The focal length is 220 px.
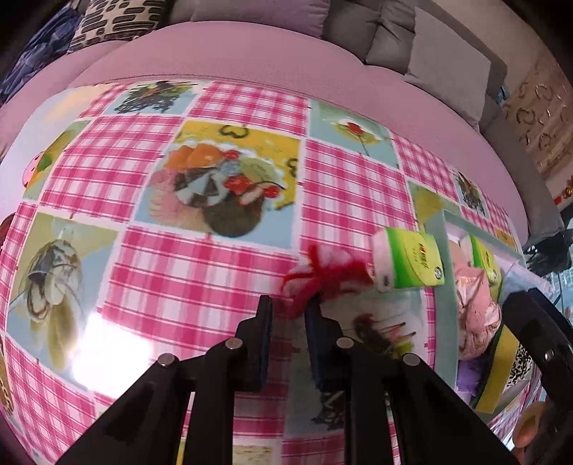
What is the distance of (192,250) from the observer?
0.13 m

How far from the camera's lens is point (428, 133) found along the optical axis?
0.36 meters

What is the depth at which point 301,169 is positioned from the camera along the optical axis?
0.594 ft

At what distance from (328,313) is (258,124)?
18.2 cm

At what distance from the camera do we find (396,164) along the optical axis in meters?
0.23

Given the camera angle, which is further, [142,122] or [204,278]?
[142,122]

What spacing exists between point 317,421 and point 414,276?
12.3cm

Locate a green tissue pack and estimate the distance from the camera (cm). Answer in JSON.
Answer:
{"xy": [412, 259], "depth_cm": 14.7}

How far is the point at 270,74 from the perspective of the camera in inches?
10.61

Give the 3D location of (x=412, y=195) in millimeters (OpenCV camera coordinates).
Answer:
(143, -58, 214)

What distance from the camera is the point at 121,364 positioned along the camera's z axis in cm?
9.1

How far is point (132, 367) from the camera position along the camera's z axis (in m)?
0.09

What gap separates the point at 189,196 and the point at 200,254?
0.05 metres

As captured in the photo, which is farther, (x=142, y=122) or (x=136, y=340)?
(x=142, y=122)

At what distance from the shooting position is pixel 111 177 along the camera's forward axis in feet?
0.43

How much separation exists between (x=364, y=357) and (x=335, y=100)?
347 millimetres

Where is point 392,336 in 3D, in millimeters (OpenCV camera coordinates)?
(82, 69, 144)

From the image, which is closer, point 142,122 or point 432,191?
point 142,122
